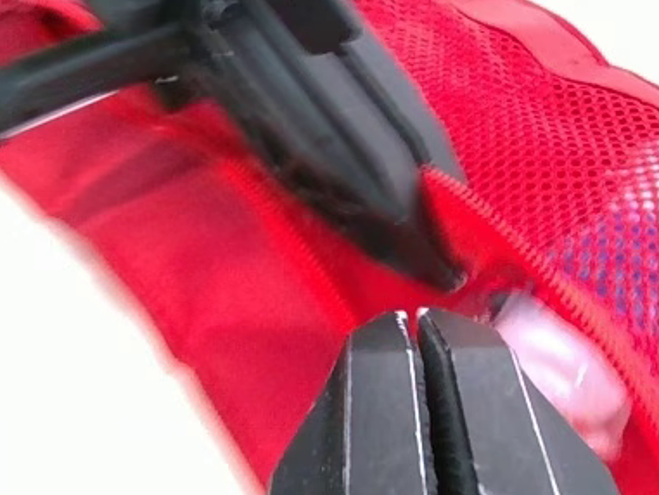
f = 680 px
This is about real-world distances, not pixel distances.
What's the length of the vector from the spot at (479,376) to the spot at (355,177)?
Roughly 6.7 cm in a straight line.
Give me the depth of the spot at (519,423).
6.5 cm.
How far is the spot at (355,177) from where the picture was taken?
Its depth is about 13.1 cm.
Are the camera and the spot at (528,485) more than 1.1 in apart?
yep
